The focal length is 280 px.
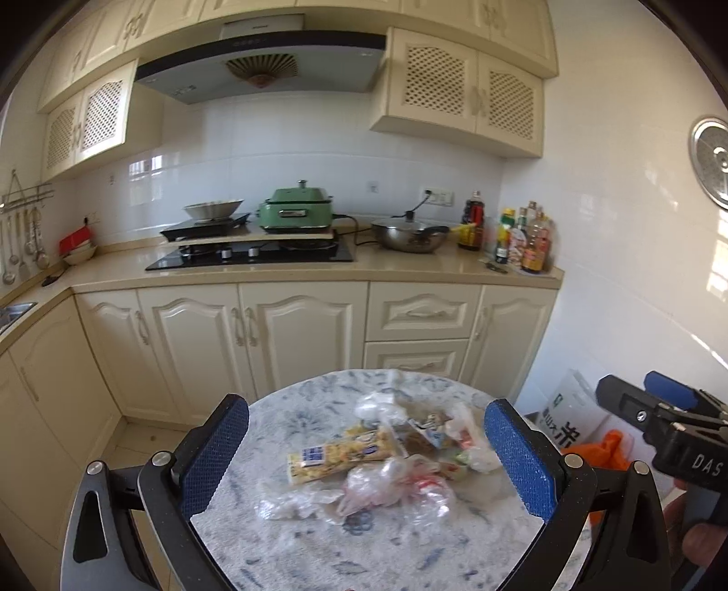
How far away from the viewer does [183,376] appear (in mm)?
939

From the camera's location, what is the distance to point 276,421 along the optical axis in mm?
421

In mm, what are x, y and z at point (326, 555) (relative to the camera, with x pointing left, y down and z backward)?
(43, 262, -235)

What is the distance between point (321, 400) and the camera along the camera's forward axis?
0.476 meters

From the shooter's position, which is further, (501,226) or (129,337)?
(501,226)

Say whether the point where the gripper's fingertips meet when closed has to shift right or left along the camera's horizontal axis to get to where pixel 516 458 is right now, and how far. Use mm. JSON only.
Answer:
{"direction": "right", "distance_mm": 53}

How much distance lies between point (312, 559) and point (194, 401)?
1016 mm

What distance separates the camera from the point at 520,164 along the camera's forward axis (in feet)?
3.818

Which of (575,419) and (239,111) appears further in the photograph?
(239,111)

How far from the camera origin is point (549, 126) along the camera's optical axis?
892 mm

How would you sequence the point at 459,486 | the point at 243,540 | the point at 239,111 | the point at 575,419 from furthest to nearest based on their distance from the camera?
the point at 239,111 → the point at 575,419 → the point at 459,486 → the point at 243,540

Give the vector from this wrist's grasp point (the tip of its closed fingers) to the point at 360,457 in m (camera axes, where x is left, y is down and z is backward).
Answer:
(0.007, 0.146, -0.215)

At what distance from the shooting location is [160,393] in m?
0.956

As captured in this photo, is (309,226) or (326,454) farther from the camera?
(309,226)

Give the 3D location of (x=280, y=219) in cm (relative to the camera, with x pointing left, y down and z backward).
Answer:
(27.7, -32.1, -85.7)

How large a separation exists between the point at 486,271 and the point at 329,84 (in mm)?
1047

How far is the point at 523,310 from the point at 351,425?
0.964 meters

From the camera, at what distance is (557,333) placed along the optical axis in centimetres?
104.9

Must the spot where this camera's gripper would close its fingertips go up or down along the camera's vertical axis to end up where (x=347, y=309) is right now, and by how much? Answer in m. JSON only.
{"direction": "up", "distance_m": 0.066}

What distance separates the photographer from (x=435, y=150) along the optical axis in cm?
124.1

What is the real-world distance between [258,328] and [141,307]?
0.460 metres

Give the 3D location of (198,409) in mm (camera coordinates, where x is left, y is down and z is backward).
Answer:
(710, 385, -1026)

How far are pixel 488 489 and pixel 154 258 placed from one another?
1298 mm

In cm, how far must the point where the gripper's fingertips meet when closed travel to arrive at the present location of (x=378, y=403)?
31.7

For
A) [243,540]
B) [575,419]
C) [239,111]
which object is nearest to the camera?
[243,540]

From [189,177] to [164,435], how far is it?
4.180 feet

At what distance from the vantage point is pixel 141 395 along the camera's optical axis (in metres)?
0.947
